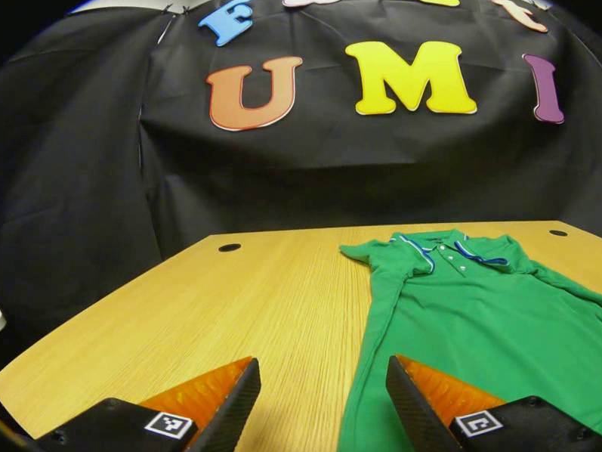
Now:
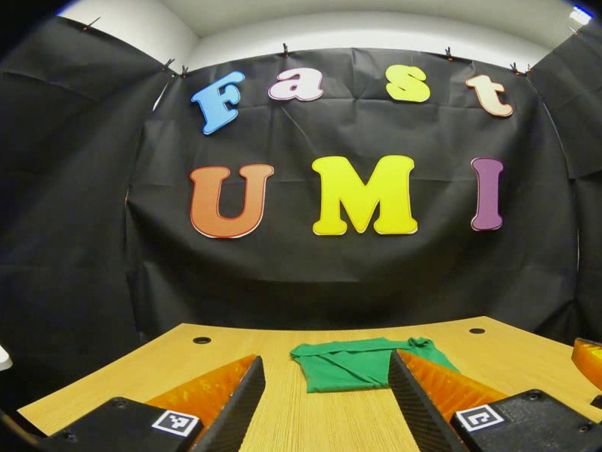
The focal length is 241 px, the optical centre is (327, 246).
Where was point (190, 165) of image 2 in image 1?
[205, 72]
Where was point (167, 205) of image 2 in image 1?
[183, 112]
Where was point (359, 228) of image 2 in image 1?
[410, 106]
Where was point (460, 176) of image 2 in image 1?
[513, 67]
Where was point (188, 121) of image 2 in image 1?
[198, 40]
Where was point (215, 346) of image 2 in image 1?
[245, 252]
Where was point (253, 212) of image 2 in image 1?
[283, 99]
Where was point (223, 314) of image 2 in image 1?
[255, 217]
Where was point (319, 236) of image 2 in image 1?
[363, 116]
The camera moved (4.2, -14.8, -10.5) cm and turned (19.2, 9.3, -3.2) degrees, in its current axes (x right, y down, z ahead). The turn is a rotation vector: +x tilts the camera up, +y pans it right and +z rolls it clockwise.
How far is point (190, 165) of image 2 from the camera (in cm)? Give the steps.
Same point in image 1: (205, 72)
Lens distortion: too large to triangulate
Depth by eye ~ 76.1 cm
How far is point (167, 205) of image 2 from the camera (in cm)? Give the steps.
Same point in image 1: (183, 112)
Lens distortion: too large to triangulate
Depth by eye ~ 72.9 cm
